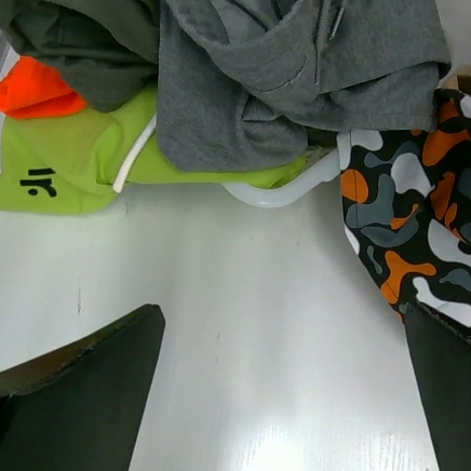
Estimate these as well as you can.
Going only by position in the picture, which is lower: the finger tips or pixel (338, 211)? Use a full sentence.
The finger tips are lower in the picture.
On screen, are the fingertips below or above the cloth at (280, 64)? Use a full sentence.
In the image, the fingertips are below the cloth at (280, 64).
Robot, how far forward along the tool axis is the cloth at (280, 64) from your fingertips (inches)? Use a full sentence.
Looking down the gripper's axis, the fingertips are behind the cloth at (280, 64) by 5.9 in.
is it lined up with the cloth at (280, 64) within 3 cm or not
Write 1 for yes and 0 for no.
1
